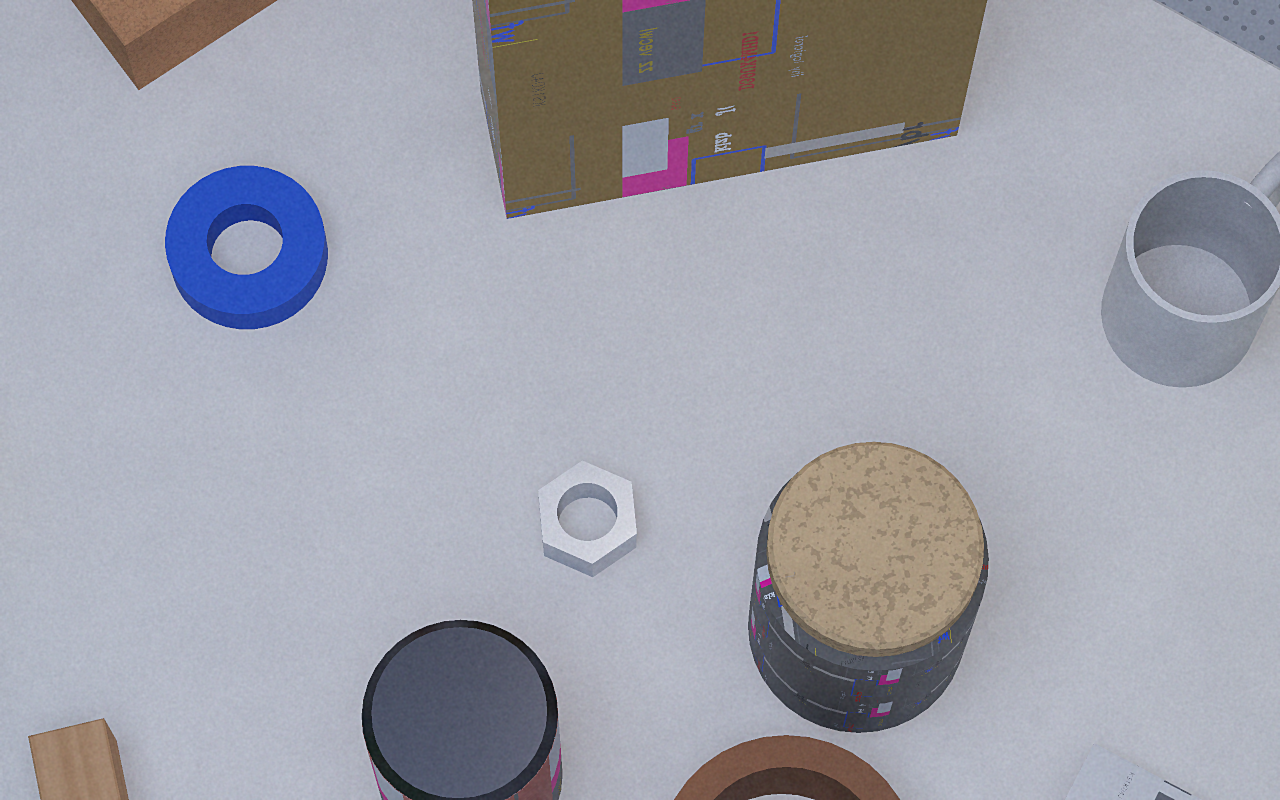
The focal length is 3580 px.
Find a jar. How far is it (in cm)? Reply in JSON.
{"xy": [866, 586], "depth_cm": 134.5}
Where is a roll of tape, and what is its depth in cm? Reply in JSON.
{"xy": [228, 208], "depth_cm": 150.9}
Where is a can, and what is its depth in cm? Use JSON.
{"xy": [462, 717], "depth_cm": 134.4}
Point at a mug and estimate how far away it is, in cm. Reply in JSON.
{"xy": [1196, 270], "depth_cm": 151.7}
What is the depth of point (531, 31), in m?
1.35
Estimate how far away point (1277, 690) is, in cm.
146.2
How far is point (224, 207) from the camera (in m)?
1.51
